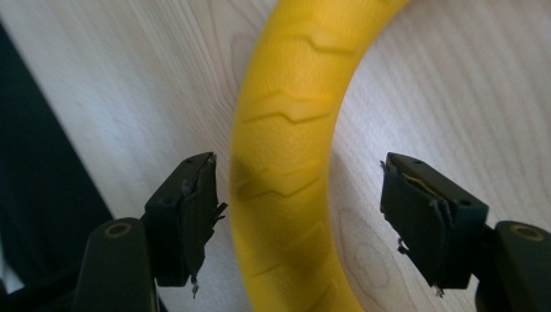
The depth of the point at (x=516, y=196) is 138 millimetres.
The depth of the pale wooden table at (x=455, y=83) is 135 millimetres.
The depth of the point at (x=128, y=176) is 144 millimetres.
The depth of the point at (x=419, y=256) is 79 millimetres.
The depth of the point at (x=283, y=125) is 97 millimetres.
The depth of the point at (x=129, y=222) is 68 millimetres.
From the lens, the point at (x=215, y=43) is about 138 millimetres away.
